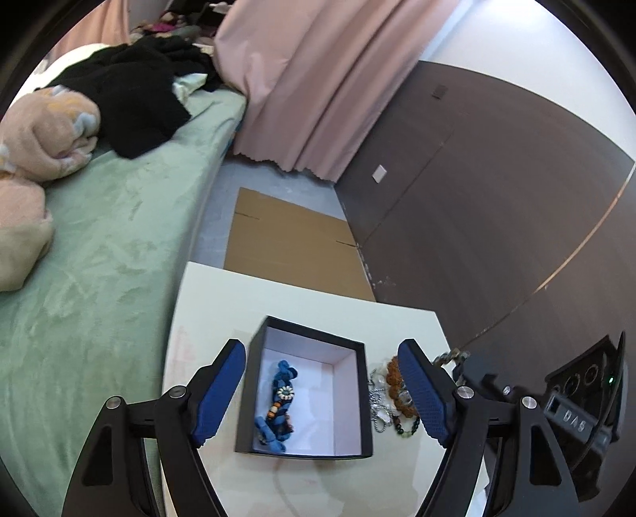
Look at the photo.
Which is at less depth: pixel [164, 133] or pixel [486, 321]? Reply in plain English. Pixel [164, 133] is the nearer one.
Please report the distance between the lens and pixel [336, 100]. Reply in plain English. Estimated at 112.9 cm.
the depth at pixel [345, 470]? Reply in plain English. Maybe 18.6 cm.
